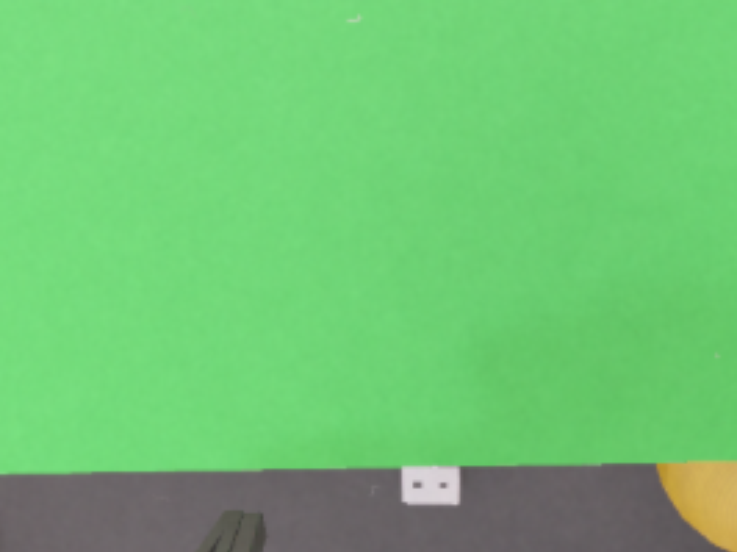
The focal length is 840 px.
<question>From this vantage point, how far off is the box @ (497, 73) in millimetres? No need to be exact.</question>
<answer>Approximately 73 millimeters.</answer>
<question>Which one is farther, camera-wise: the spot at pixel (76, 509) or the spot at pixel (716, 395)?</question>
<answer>The spot at pixel (76, 509).</answer>
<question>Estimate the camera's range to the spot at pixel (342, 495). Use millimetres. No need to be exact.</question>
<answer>Approximately 187 millimeters.</answer>
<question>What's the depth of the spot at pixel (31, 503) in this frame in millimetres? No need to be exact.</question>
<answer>Approximately 199 millimeters.</answer>
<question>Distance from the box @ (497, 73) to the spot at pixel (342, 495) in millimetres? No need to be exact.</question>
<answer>Approximately 133 millimeters.</answer>
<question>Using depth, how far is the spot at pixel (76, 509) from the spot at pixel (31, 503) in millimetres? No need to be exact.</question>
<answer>Approximately 9 millimeters.</answer>
